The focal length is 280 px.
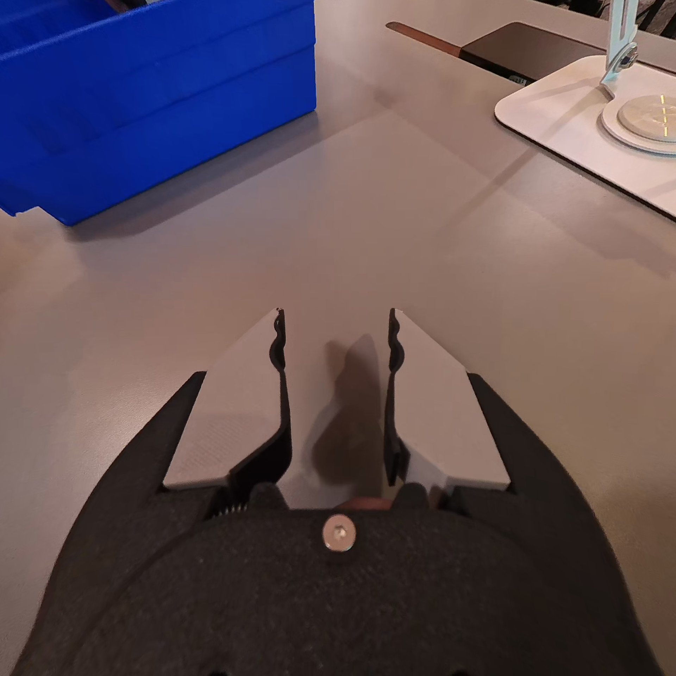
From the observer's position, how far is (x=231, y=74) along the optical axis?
0.23 meters

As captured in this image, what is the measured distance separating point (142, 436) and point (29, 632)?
15.4cm

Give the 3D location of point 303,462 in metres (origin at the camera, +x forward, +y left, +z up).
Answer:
(0.152, 0.018, -0.066)

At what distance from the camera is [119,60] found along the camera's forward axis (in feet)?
0.60

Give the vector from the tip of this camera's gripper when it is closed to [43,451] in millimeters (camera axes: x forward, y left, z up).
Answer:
(12, 170, -80)

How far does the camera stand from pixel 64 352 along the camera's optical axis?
7.59 inches

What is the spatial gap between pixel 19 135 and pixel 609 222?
0.40 meters

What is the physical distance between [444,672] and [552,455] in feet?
0.17

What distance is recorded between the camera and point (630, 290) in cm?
18.1

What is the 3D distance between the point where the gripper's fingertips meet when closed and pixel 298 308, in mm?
50

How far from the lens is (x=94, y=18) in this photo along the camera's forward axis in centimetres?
28.7

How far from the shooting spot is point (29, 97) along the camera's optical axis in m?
0.17

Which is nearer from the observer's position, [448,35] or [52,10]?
[52,10]

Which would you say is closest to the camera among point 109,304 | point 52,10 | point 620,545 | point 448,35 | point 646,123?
point 620,545

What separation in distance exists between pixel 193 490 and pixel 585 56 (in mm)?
498

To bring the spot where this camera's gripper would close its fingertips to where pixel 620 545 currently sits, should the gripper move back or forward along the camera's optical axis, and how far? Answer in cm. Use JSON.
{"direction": "back", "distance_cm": 2.6}

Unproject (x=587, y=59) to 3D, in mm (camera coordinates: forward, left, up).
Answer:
(296, -260, 290)

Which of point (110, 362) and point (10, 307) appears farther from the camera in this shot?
point (10, 307)

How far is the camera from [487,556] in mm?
47

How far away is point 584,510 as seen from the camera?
57 millimetres

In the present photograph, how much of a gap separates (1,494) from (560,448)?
0.30 m

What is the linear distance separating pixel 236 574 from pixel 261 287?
0.18 metres

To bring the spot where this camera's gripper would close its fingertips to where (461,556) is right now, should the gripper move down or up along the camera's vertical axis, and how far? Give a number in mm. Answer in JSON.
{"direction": "down", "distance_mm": 51}

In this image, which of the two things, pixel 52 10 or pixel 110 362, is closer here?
pixel 110 362

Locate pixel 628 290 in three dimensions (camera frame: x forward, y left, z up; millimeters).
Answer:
(182, -186, 31)

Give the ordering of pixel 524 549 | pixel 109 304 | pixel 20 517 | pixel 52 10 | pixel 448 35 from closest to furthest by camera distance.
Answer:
pixel 524 549, pixel 20 517, pixel 109 304, pixel 52 10, pixel 448 35

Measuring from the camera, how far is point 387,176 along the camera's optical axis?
0.25 meters
